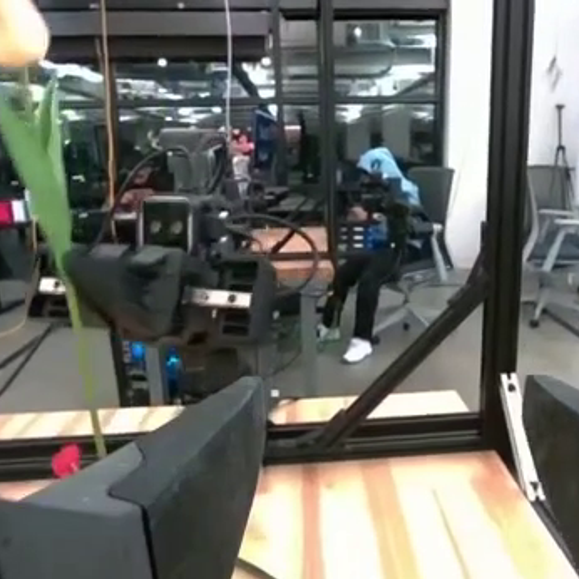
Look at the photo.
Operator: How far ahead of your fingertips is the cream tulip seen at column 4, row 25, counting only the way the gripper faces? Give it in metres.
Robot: Approx. 0.185m.
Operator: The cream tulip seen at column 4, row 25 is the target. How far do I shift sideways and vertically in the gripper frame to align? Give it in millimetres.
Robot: Aligning the claw with the cream tulip seen at column 4, row 25 in the gripper frame takes 174mm left and 93mm up.
